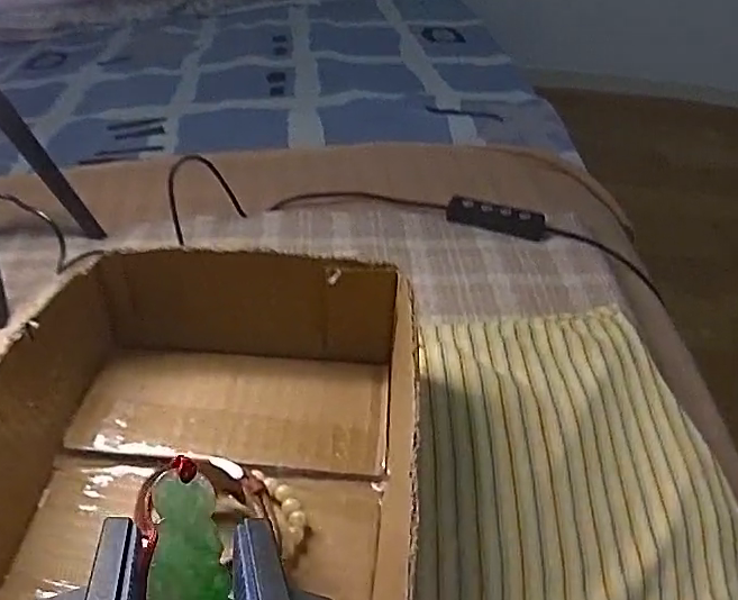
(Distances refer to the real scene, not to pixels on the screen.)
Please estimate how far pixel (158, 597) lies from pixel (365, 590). 16.6 centimeters.
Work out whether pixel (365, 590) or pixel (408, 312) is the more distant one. Pixel (408, 312).
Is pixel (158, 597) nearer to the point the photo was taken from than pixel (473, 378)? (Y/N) Y.
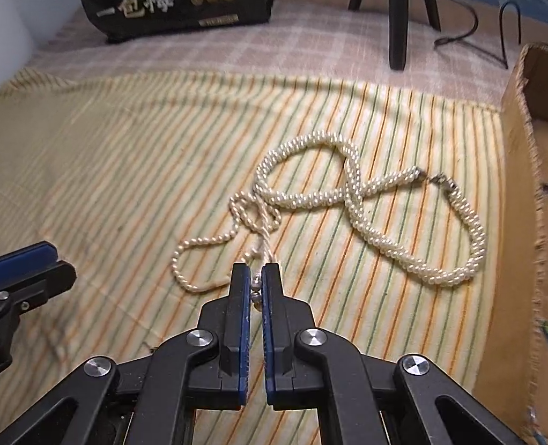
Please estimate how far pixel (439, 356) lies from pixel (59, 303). 22.8 centimeters.
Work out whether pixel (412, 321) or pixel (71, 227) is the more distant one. Pixel (71, 227).
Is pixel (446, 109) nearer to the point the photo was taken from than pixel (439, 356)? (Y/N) N.
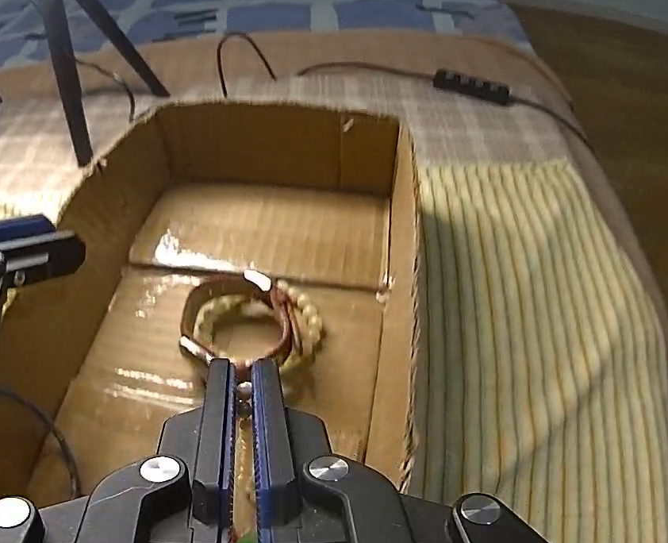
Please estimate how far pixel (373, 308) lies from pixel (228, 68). 30.5 centimeters.
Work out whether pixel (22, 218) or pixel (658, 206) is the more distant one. Pixel (658, 206).
